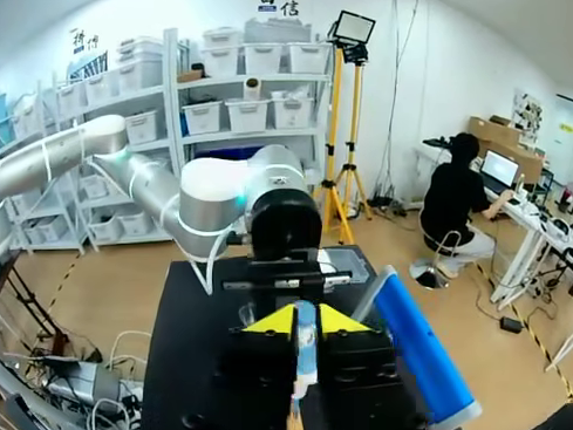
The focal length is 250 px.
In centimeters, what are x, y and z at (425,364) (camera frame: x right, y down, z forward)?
(19.1, 21.2, 25.9)

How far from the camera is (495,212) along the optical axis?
1.216 metres

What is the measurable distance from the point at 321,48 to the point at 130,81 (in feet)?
4.657

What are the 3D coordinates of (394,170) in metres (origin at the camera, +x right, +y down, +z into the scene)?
(1.242, -0.523, 2.647)

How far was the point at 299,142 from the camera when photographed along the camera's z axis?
7.736 ft

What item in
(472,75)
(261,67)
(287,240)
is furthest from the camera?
(472,75)

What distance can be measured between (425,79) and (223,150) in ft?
7.585

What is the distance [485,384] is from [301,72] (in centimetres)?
243.5

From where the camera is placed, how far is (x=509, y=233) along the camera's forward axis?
6.886ft

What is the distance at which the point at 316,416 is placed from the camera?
1.265 feet

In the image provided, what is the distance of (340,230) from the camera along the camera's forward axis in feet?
7.578

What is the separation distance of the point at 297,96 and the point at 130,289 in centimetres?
190.9

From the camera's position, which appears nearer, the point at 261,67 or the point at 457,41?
the point at 261,67

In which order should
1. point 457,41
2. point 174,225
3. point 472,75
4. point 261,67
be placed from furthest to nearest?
point 472,75, point 457,41, point 261,67, point 174,225

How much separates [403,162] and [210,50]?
7.609 ft

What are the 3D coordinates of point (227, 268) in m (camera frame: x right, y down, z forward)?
(-0.198, 0.179, 0.800)

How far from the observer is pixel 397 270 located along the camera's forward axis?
1830mm

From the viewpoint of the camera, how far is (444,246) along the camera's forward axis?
4.580 feet

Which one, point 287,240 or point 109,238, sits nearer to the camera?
point 287,240

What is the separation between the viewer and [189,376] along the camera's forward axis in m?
0.462

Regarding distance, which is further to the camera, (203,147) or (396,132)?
(396,132)

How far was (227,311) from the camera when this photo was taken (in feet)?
2.124

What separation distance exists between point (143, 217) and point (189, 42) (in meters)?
1.612
